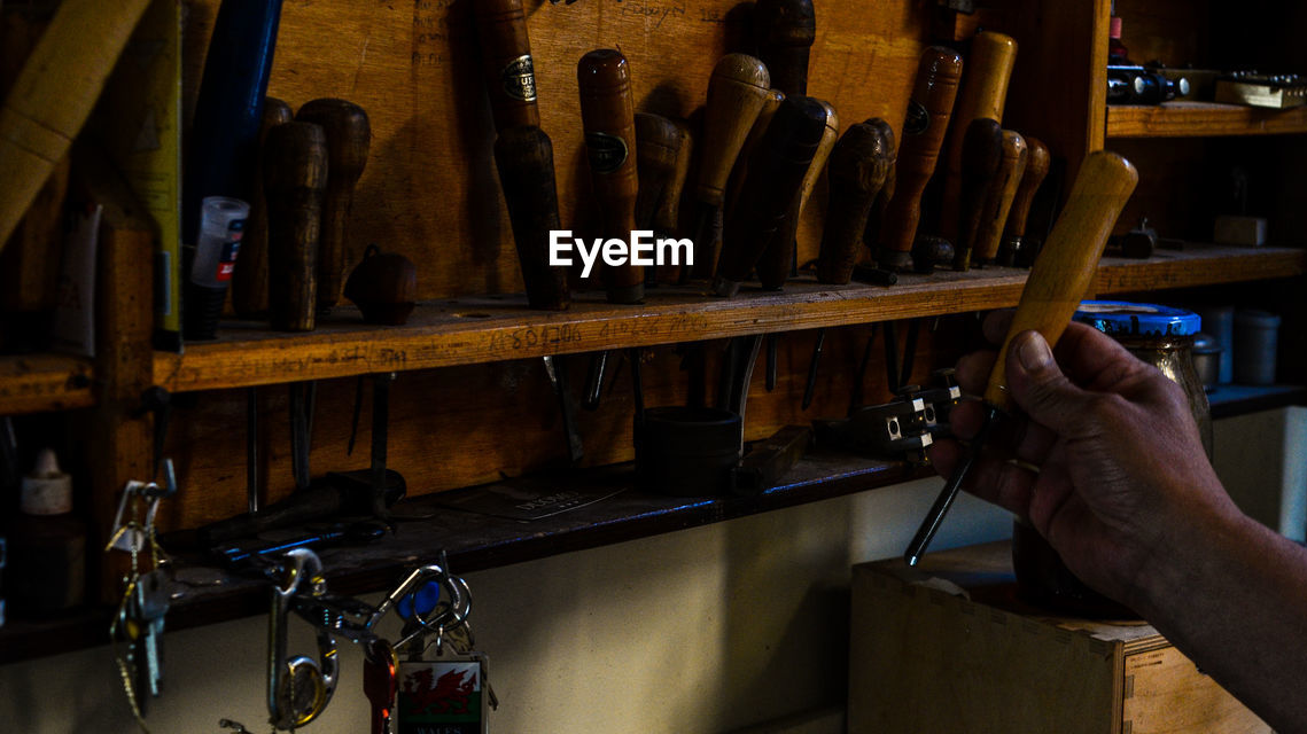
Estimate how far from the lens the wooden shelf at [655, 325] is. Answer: 1235 mm
